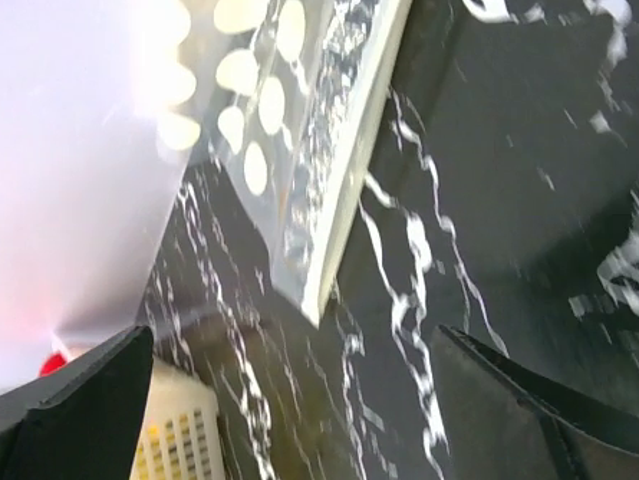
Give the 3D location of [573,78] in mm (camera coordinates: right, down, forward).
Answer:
(70, -44, 159)

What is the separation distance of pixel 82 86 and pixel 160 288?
285 millimetres

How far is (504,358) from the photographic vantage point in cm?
12.1

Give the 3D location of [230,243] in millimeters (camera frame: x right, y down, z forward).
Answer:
(-63, 3, 396)

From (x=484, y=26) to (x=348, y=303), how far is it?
0.457 ft

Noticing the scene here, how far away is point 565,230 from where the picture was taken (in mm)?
166

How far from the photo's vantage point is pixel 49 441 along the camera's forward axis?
84 mm

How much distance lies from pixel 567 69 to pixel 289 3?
161 millimetres

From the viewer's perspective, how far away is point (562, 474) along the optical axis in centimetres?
7.7

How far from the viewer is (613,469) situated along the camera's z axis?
6.5cm

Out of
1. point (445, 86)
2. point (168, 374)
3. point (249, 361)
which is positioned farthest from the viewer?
point (168, 374)

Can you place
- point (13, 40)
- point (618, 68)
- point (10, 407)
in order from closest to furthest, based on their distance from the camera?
point (10, 407) < point (618, 68) < point (13, 40)

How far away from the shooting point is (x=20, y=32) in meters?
0.293

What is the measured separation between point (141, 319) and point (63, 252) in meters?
0.198

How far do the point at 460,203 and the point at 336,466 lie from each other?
179mm

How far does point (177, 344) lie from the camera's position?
56.1cm

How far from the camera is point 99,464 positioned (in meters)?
0.105

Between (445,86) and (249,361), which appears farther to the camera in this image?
(249,361)

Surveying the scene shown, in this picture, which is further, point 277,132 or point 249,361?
point 249,361

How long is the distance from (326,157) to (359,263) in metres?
0.052

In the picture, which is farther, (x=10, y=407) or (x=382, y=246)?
(x=382, y=246)

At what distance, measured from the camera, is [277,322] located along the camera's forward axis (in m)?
0.346

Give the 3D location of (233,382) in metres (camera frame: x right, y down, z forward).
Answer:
(-0.067, 0.111, 0.431)
